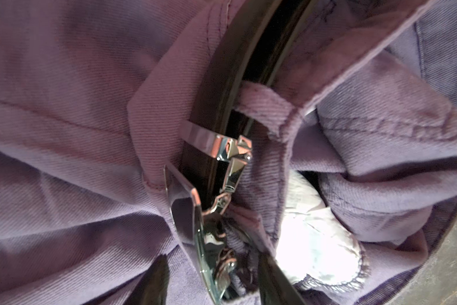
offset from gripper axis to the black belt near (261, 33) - 2cm right and 9cm up
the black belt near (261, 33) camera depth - 7cm
